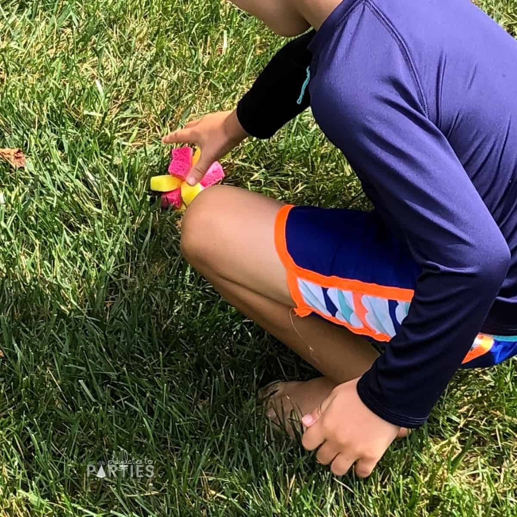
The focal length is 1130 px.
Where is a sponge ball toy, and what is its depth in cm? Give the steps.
Pixel: (179, 179)
Edge pixels: (161, 195), (218, 162)
Apparent span = √((218 − 161)² + (195 − 162)²) = 66 px
Physical span ≈ 7.5 cm
Distance = focal length × physical span / apparent span = 1130 × 7.5 / 66 = 128.4 cm
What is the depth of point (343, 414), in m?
0.999
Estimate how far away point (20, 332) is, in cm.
116.6
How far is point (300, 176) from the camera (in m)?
1.340
